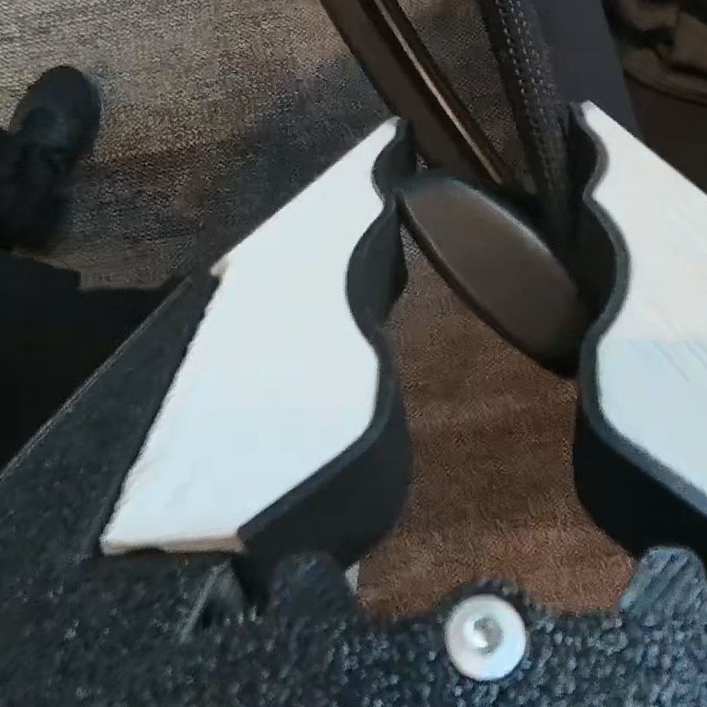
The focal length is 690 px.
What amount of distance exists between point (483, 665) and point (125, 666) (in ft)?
0.091

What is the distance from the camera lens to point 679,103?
560 millimetres

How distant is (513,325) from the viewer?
11.4cm

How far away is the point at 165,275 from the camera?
1.172 metres

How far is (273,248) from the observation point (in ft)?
0.330

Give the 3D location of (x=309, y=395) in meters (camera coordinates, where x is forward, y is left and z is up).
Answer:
(0.081, 0.004, -0.003)

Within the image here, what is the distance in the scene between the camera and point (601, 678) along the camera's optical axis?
0.053 m

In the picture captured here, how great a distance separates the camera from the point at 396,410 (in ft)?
0.257

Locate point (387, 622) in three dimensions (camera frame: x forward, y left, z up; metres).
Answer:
(0.059, -0.003, -0.019)

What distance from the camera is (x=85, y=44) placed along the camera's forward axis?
1134 millimetres

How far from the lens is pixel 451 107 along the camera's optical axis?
0.128m

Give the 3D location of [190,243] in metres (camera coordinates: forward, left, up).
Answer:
(1.157, 0.247, 0.189)

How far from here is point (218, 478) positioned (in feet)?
0.247
